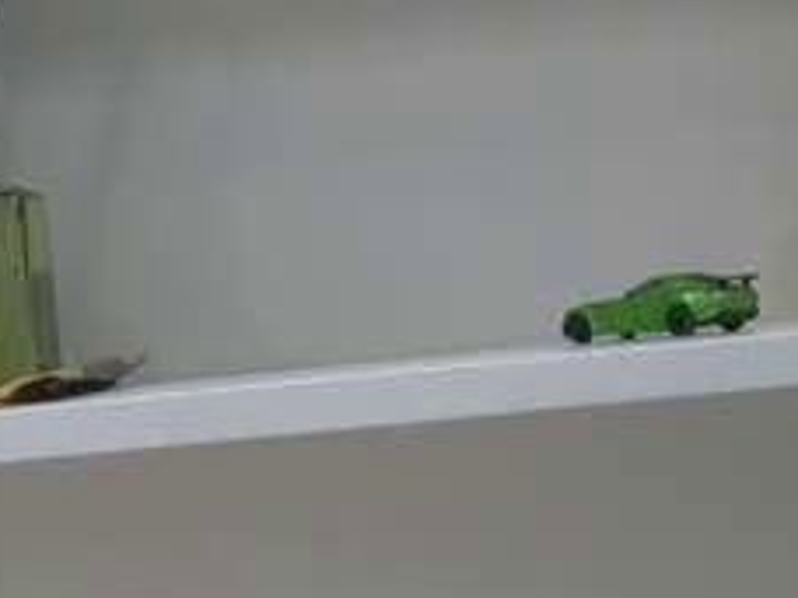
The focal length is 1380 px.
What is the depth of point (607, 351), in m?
0.462
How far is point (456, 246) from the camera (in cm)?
69.6
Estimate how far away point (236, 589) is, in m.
0.707
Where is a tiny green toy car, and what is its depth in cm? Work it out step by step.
Position in the image: (680, 302)
Edges: (567, 311), (756, 298)
Size in pixels = √((756 - 567)² + (311 - 298)²) = 189 px
Actual size ≈ 7.5 cm
Depth = focal length × actual size / size in pixels = 1380 × 7.5 / 189 = 54.8 cm
